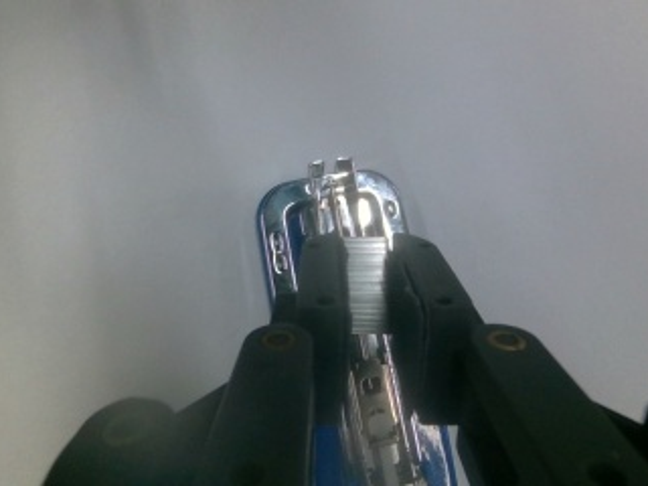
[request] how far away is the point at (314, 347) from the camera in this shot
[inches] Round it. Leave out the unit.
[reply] 3
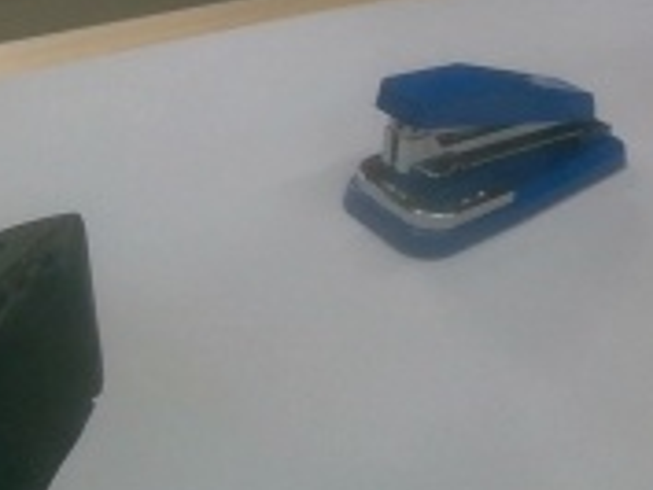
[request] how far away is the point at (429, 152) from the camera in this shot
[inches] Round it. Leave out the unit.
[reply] 12
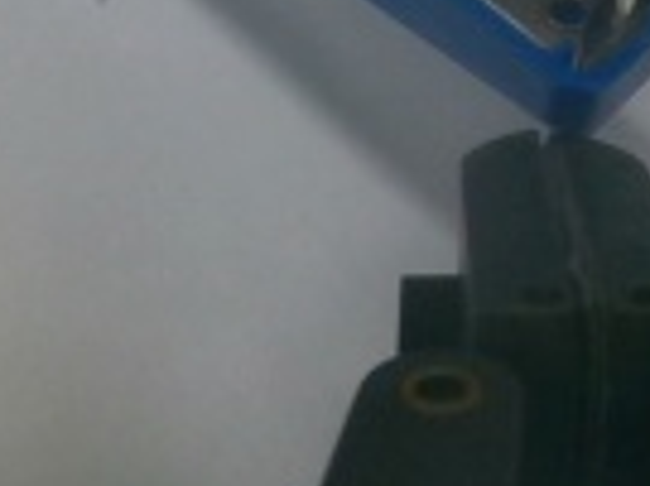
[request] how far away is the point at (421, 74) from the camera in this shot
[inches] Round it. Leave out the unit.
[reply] 5
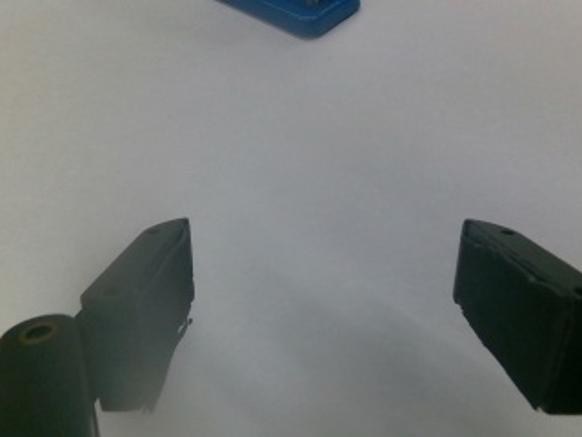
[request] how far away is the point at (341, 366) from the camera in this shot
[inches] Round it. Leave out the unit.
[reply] 5
